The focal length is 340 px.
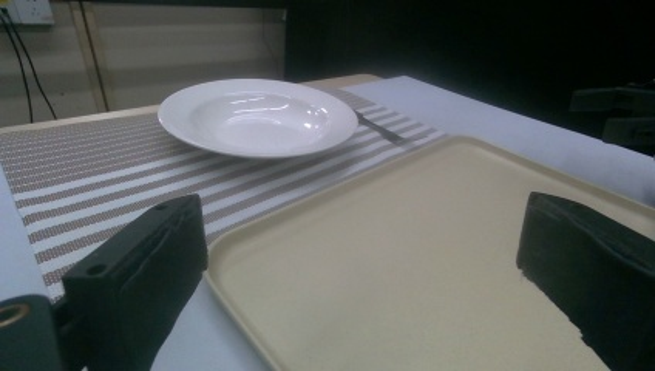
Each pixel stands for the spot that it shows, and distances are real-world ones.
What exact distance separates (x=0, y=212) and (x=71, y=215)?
48 millimetres

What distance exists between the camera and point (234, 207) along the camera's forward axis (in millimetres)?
281

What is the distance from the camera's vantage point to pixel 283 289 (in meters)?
0.213

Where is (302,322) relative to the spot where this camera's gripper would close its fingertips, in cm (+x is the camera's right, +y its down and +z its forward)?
(-2.5, 7.2, 8.2)

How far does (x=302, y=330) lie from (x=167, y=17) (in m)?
1.551

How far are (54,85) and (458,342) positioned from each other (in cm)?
153.2

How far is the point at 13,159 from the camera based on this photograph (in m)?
0.302

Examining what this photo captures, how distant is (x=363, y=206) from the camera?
0.298 metres

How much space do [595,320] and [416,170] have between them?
0.991ft

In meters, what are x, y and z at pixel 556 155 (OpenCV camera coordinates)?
(0.311, -0.041, 0.452)

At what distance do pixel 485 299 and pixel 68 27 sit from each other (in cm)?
151.5

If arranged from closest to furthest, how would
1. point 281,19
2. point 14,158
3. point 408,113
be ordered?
point 14,158 → point 408,113 → point 281,19

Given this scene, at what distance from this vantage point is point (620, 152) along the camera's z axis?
482 mm

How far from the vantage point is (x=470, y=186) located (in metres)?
0.349

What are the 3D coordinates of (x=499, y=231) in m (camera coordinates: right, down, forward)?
(0.150, 0.039, 0.291)

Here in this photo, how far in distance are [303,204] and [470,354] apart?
0.514 feet

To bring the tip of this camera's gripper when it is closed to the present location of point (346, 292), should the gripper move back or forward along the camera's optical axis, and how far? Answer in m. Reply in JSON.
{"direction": "forward", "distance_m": 0.103}

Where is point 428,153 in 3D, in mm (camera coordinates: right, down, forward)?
(119, -38, 396)

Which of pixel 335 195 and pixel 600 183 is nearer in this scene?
pixel 335 195

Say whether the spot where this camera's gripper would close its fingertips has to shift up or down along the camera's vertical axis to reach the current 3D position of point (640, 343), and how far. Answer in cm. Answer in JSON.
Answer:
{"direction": "down", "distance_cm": 2.1}

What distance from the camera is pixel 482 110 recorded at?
58.5 centimetres

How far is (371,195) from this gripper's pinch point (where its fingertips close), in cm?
20.2

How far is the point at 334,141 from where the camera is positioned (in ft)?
1.105

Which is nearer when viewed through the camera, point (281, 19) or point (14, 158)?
point (14, 158)

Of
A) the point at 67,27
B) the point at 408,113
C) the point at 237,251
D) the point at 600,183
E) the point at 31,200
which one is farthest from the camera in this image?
the point at 67,27

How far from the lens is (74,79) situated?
1237 mm

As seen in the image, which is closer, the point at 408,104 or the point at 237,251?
the point at 237,251
